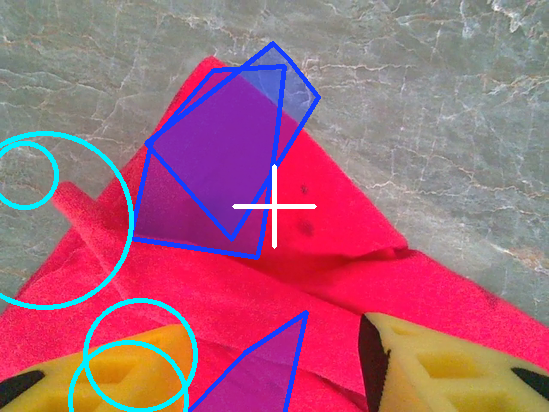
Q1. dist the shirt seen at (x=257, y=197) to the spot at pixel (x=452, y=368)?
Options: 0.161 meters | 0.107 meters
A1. 0.107 meters

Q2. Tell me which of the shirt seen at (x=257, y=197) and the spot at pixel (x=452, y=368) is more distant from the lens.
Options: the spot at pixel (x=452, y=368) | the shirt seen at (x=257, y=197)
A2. the shirt seen at (x=257, y=197)

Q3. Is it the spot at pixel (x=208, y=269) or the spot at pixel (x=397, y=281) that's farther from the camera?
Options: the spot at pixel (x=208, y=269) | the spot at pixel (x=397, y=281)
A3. the spot at pixel (x=397, y=281)

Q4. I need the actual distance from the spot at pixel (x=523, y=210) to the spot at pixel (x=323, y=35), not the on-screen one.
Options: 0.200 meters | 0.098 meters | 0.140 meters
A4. 0.140 meters

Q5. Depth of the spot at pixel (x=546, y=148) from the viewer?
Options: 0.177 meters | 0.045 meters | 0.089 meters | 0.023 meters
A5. 0.177 meters

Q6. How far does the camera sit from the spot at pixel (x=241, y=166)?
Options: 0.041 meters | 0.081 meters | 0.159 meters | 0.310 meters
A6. 0.159 meters

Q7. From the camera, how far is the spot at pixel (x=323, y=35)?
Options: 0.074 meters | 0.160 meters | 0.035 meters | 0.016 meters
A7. 0.160 meters

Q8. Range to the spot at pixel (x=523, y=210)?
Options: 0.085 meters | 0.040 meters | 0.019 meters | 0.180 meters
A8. 0.180 meters

